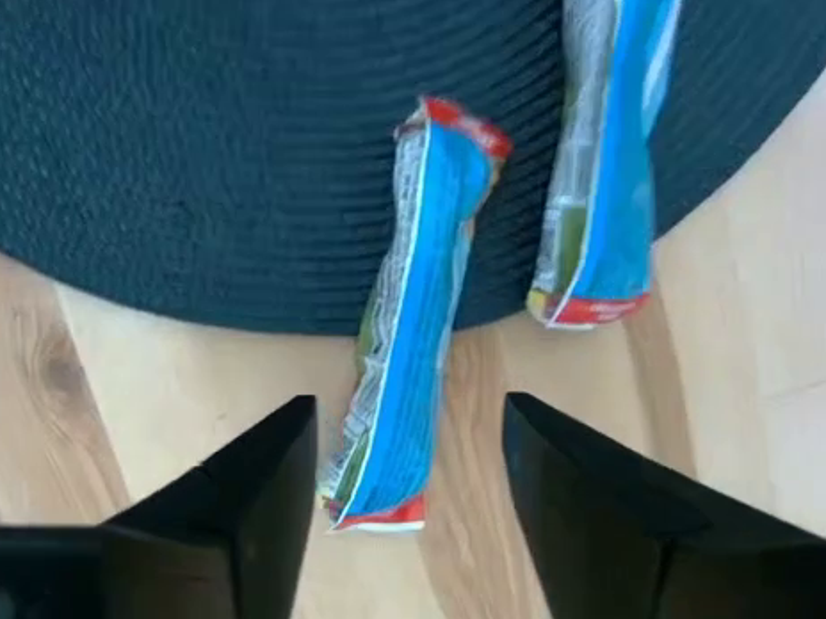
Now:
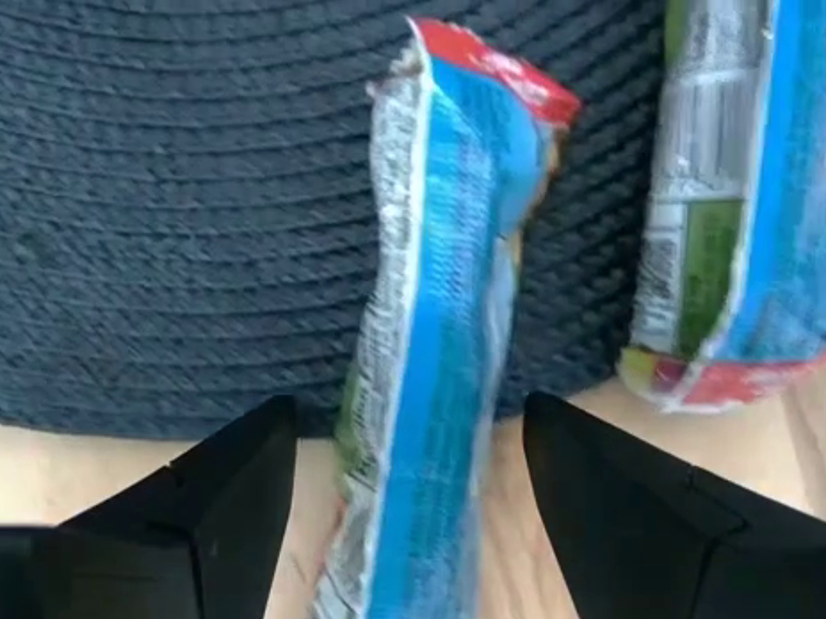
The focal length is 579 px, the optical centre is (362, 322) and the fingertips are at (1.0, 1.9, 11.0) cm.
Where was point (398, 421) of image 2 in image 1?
[402, 316]
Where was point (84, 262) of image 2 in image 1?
[213, 220]
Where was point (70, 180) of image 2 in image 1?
[208, 170]
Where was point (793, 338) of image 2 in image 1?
[620, 288]
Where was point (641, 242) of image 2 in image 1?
[541, 229]
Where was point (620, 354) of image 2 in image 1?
[527, 295]
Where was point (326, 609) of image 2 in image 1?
[351, 427]
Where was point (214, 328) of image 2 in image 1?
[291, 264]
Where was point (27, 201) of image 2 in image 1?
[180, 181]
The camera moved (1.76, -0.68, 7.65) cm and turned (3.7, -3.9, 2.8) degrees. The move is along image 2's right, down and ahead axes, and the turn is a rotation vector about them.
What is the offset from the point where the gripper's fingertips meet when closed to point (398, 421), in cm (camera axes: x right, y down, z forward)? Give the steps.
Same point in image 1: (402, 316)
Lens distortion: small
With the camera's turn undone = (402, 316) rotated by (-3.7, 3.9, -2.8) degrees = (442, 351)
Disparity in y = 351 − 421 = -70 px
Pixels from centre = 351 − 322 = 29 px
Depth = (focal length × move down − pixels from centre × move ahead) / disparity = (579 × (-0.68) − 29 × 7.65) / (-70) = (-393.72 − 221.85) / (-70) = -615.57 / (-70) = 8.8 cm
Right of the camera = (x − centre x) × depth / focal length = (398 − 362) × 8.8 / 579 = 0.5 cm
Down from the camera = (y − centre y) × depth / focal length = (421 − 322) × 8.8 / 579 = 1.5 cm
Offset = (right, down, depth) − fingertips = (0.5, 1.5, 8.8) − (1.0, 1.9, 11.0) = (-0.5, -0.4, -2.2) cm
Is that point where the fingertips would close? maybe
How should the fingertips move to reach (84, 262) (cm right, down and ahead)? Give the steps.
Same point in image 1: (213, 220)
Lens distortion: small
With the camera's turn undone = (213, 220) rotated by (-3.7, 3.9, -2.8) degrees = (252, 266)
Disparity in x = 252 − 84 = 168 px
Pixels from centre = 252 − 362 = -110 px
Depth = (focal length × move right − pixels from centre × move ahead) / disparity = (579 × 1.76 − (-110) × 7.65) / 168 = (1019.04 − (-841.5)) / 168 = 1860.54 / 168 = 11.1 cm
Right of the camera = (x − centre x) × depth / focal length = (84 − 362) × 11.1 / 579 = -5.3 cm
Down from the camera = (y − centre y) × depth / focal length = (262 − 322) × 11.1 / 579 = -1.2 cm
Offset = (right, down, depth) − fingertips = (-5.3, -1.2, 11.1) − (1.0, 1.9, 11.0) = (-6.3, -3.1, 0.1) cm
Is that point where the fingertips would close? no
